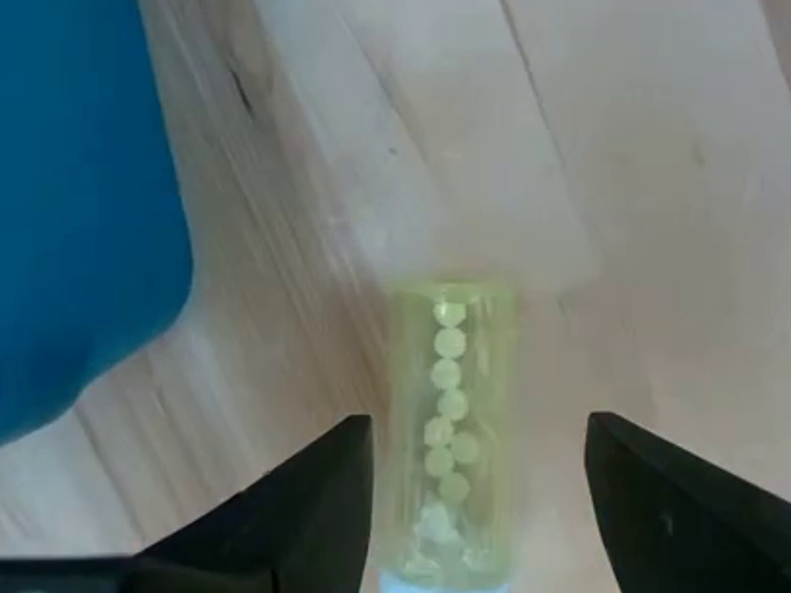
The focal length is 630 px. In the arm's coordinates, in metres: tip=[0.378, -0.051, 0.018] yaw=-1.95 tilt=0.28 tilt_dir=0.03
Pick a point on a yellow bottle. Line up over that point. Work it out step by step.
Yellow bottle: pixel (448, 462)
Where the gripper would land: (490, 417)
Gap right in the image ≈ -0.008 m
Gap up in the image ≈ -0.009 m
Image right, in the arm's axes = (cos(yaw), sin(yaw)) = (cos(-1.95), sin(-1.95)) = (-0.370, -0.929)
Image up, in the arm's axes = (-sin(yaw), cos(yaw)) = (0.929, -0.370)
Move = gap right * image right + gap up * image up = -0.008 * (-0.370, -0.929) + (-0.009) * (0.929, -0.370) = (-0.005, 0.011) m
New position = tip + move = (0.378, -0.051) + (-0.005, 0.011) = (0.373, -0.040) m
Length of the move = sqrt((-0.005)^2 + 0.011^2) = 0.012 m
Lined up to begin with (within 0.02 m)? 0.012 < 0.02, so yes
